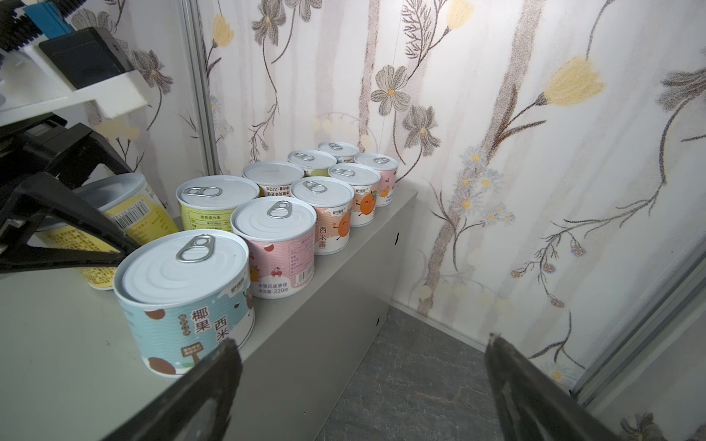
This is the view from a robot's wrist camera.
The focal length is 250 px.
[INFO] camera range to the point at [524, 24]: 16.8 inches
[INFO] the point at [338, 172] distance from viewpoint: 13.8 inches
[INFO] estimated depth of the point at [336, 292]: 11.5 inches
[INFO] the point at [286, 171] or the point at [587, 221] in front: the point at [286, 171]
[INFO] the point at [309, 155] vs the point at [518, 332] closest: the point at [309, 155]
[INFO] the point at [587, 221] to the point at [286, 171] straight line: 22.1 inches
